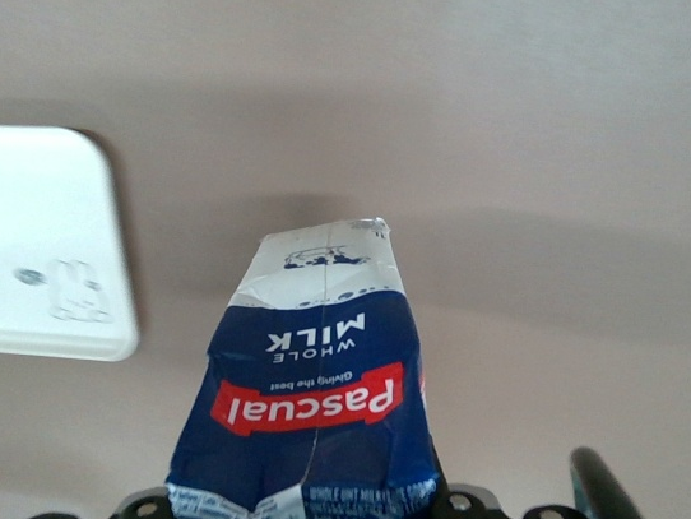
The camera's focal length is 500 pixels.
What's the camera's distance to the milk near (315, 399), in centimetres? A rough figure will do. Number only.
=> 13
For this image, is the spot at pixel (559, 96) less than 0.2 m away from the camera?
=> no
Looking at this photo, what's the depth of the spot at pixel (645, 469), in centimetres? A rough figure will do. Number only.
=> 46
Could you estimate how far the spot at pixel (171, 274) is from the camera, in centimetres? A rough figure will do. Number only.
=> 45
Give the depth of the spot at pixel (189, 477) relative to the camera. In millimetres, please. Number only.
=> 114
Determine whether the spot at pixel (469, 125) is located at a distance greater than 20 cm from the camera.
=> yes
